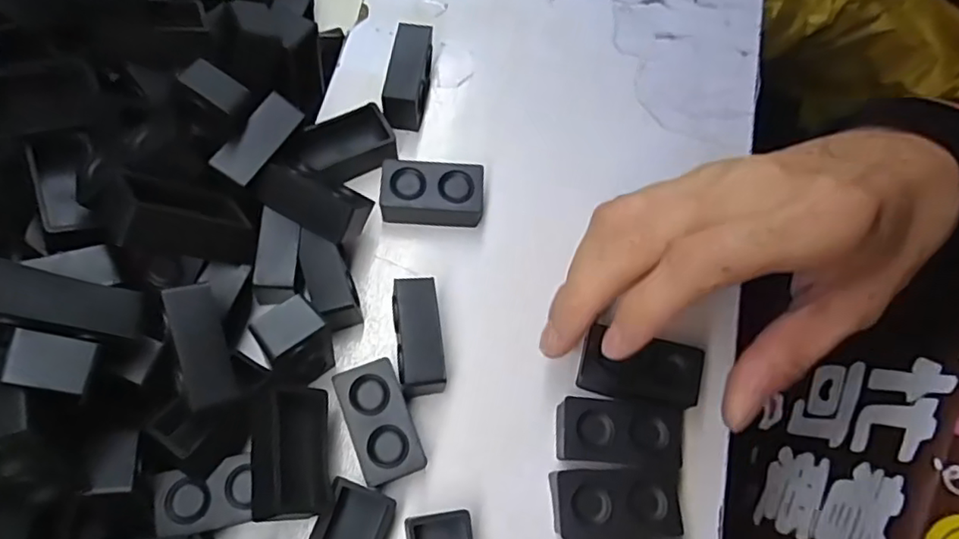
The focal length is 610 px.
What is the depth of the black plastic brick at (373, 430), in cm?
22.6
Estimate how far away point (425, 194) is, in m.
0.25
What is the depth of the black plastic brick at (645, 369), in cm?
23.2
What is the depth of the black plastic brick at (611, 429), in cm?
22.7
